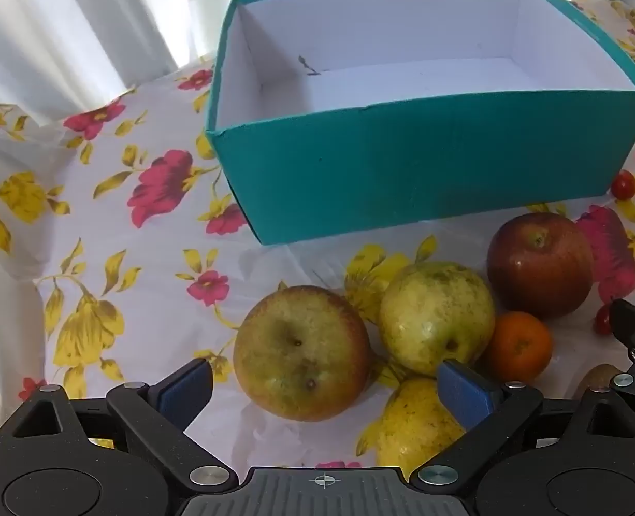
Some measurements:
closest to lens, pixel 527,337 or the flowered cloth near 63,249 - Pixel 527,337.
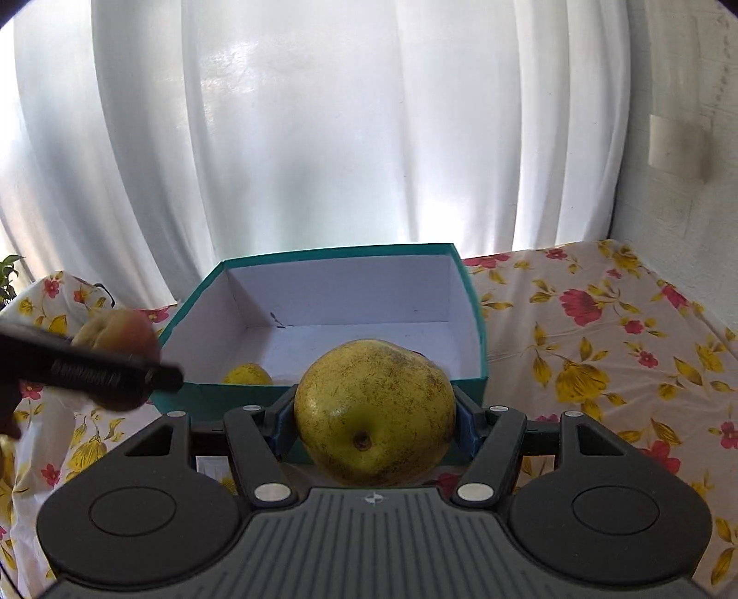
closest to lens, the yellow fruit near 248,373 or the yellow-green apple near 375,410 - The yellow-green apple.
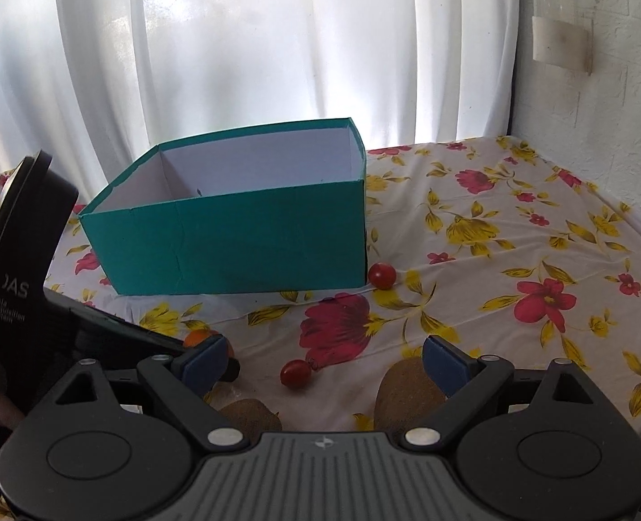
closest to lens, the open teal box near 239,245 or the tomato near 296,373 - The tomato.
